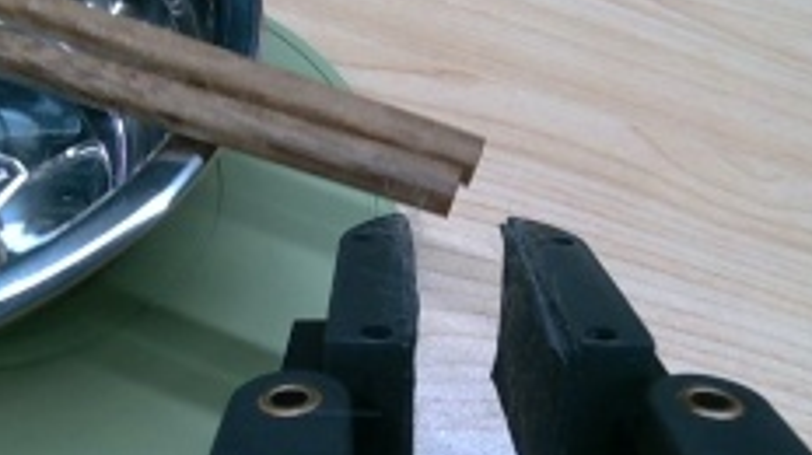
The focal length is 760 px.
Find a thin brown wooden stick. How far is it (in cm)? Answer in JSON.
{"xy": [26, 5], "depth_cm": 10.0}
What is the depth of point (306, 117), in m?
0.096
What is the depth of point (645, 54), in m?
0.225
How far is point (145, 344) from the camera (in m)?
0.147
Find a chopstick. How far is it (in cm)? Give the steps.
Pixel: (145, 75)
Edge pixels: (40, 86), (69, 0)
Size in the image = √((69 - 40)² + (86 - 0)²) = 91 px
Physical size ≈ 1.2 cm
Depth = focal length · physical size / size in the image = 760 · 1.2 / 91 = 10.0 cm
